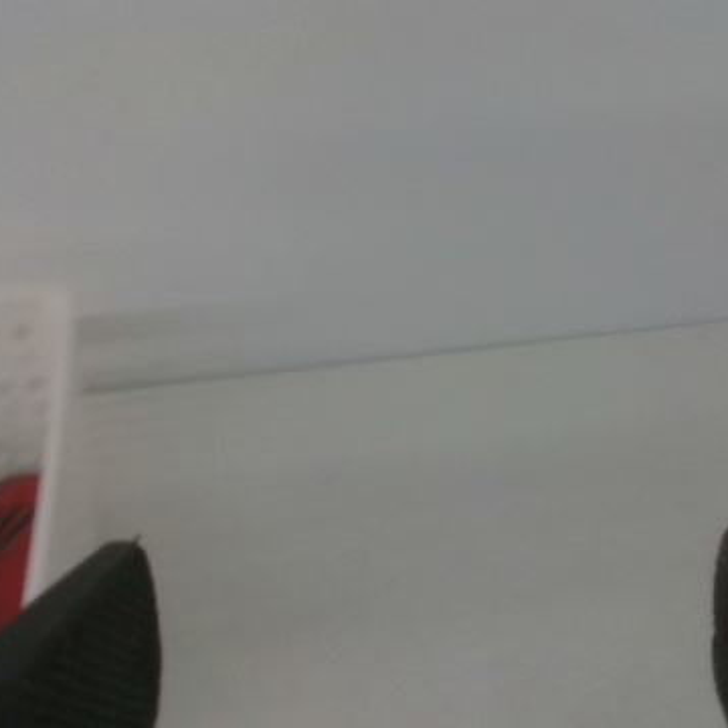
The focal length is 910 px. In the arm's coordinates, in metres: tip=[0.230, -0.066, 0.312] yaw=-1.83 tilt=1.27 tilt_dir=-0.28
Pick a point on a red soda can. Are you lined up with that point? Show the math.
Red soda can: pixel (9, 530)
Spot straight below the gripper: below the picture
Offset right in the picture ~ -0.189 m
Offset up in the picture ~ 0.240 m
Picture right, in the arm's axes = (cos(yaw), sin(yaw)) = (cos(-1.83), sin(-1.83)) = (-0.256, -0.967)
Picture up, in the arm's axes = (-sin(yaw), cos(yaw)) = (0.967, -0.256)
Move = offset right * picture right + offset up * picture up = -0.189 * (-0.256, -0.967) + 0.240 * (0.967, -0.256) = (0.280, 0.121) m
New position = tip + move = (0.230, -0.066) + (0.280, 0.121) = (0.510, 0.055) m
Distance to move = sqrt(0.280**2 + 0.121**2) = 0.305 m
Lined up (within 0.02 m)? 0.305 >= 0.02, so no
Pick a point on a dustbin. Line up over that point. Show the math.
Dustbin: pixel (33, 346)
Spot straight below the gripper: below the picture
Offset right in the picture ~ -0.182 m
Offset up in the picture ~ 0.301 m
Picture right, in the arm's axes = (cos(yaw), sin(yaw)) = (cos(-1.83), sin(-1.83)) = (-0.256, -0.967)
Picture up, in the arm's axes = (-sin(yaw), cos(yaw)) = (0.967, -0.256)
Move = offset right * picture right + offset up * picture up = -0.182 * (-0.256, -0.967) + 0.301 * (0.967, -0.256) = (0.338, 0.099) m
New position = tip + move = (0.230, -0.066) + (0.338, 0.099) = (0.568, 0.033) m
Distance to move = sqrt(0.338**2 + 0.099**2) = 0.352 m
Already lined up (within 0.02 m)? 0.352 >= 0.02, so no
